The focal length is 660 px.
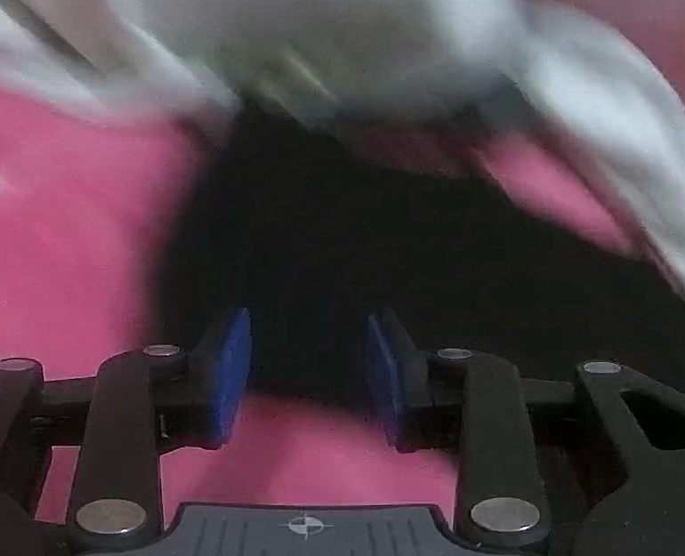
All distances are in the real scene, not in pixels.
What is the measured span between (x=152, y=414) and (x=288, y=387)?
119mm

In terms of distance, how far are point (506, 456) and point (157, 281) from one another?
0.498 feet

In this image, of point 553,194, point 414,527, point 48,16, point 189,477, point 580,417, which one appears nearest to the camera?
point 414,527

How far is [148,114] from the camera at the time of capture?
25.4cm

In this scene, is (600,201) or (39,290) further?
(600,201)

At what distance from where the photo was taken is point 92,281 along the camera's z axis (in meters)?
0.19

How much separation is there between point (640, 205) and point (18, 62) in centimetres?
39.5

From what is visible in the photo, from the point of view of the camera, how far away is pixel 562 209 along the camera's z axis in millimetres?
404

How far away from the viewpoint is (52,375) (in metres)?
0.16

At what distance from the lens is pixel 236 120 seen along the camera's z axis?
278 mm

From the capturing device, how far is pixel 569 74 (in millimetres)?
429

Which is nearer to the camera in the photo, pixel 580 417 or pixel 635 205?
pixel 580 417

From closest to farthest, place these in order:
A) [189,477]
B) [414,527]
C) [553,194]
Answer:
[414,527] → [189,477] → [553,194]

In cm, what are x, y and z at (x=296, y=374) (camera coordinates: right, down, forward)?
(-1.4, 3.1, 21.2)

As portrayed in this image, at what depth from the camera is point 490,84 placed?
1.224ft

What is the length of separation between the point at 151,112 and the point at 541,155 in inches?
11.18

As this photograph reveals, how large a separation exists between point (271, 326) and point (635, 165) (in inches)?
12.63

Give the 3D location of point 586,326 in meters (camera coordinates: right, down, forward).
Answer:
(0.118, 0.027, 0.310)

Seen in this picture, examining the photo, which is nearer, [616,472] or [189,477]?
[616,472]

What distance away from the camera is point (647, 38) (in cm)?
55.3

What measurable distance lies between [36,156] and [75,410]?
0.15m

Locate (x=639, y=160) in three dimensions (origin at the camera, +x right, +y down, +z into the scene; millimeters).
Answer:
(207, -75, 427)

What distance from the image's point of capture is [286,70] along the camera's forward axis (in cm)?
30.0
